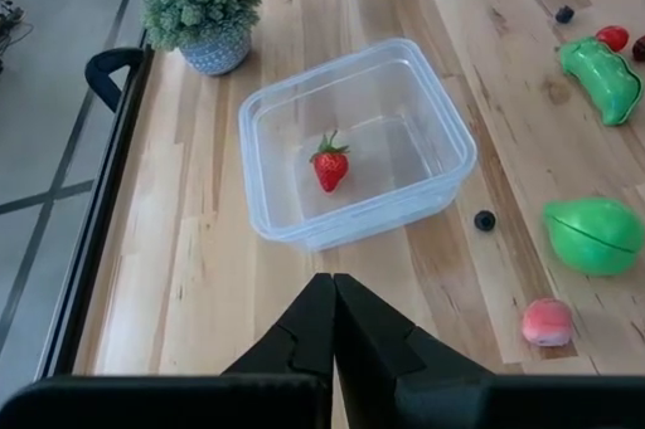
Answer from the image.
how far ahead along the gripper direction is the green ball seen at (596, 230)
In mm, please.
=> 130 mm
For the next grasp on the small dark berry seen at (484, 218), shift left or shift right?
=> right
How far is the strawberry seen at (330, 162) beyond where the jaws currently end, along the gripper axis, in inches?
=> 10.2 in
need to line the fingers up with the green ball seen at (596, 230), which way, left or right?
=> right
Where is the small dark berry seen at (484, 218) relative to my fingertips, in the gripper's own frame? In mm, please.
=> 128 mm to the right, 46 mm down, 196 mm forward
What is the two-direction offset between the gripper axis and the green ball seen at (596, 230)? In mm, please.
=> 165 mm to the right, 31 mm down
